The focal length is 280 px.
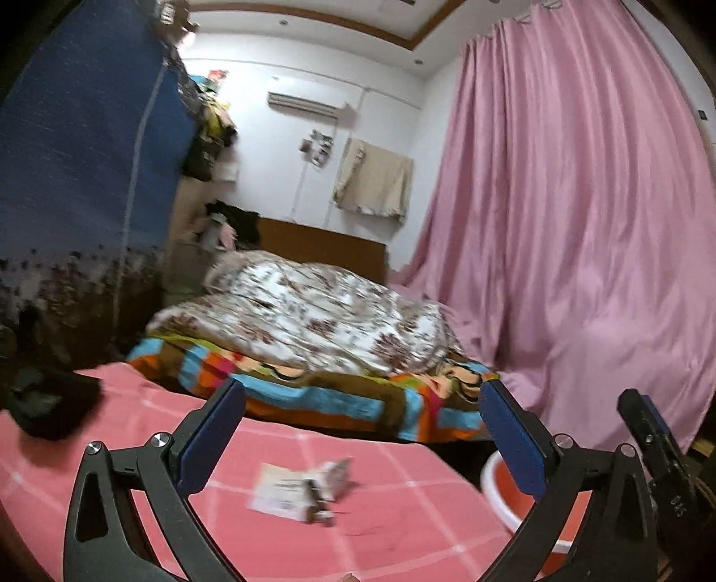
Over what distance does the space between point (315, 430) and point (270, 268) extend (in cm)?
94.2

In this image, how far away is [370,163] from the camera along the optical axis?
2501mm

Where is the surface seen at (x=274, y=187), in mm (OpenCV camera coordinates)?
(-810, -1091, 2391)

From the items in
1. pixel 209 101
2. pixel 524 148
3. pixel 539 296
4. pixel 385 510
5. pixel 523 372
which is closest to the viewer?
pixel 385 510

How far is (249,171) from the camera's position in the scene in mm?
2276

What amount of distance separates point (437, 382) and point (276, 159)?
8.139 ft

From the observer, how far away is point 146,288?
119.4cm

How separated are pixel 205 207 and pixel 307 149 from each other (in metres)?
1.13

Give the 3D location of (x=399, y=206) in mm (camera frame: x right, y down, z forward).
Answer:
(397, -943, 2599)

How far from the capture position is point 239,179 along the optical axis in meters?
2.26

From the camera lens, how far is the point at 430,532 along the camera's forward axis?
0.608 feet

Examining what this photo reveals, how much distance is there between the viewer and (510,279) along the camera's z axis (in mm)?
1227

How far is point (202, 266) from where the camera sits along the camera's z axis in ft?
6.10

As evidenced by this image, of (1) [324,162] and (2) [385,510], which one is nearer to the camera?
(2) [385,510]

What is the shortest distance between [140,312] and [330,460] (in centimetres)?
145.8

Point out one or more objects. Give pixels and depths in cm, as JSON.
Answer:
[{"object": "pink checked cover", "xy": [402, 515], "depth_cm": 20.8}]

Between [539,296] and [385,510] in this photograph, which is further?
[539,296]

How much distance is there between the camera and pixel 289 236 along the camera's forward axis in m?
2.45
